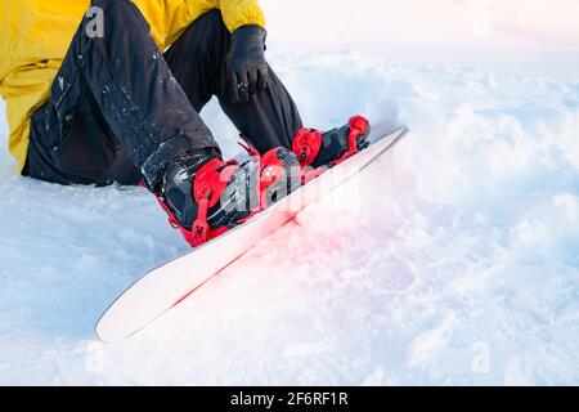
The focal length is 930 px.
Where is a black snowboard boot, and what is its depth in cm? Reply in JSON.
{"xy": [221, 191], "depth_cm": 202.0}
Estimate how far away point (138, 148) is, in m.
2.075
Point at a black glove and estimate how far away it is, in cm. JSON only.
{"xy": [246, 65], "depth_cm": 244.8}
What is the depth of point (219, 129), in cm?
316.4
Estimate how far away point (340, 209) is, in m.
2.442
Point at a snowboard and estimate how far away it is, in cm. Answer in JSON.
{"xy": [224, 249], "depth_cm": 203.7}
